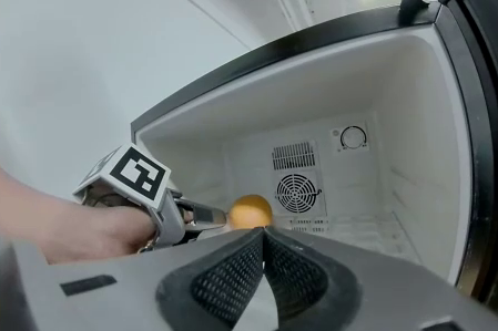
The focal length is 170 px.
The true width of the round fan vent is 0.080 meters.
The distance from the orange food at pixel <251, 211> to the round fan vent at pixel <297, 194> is 0.109 meters.
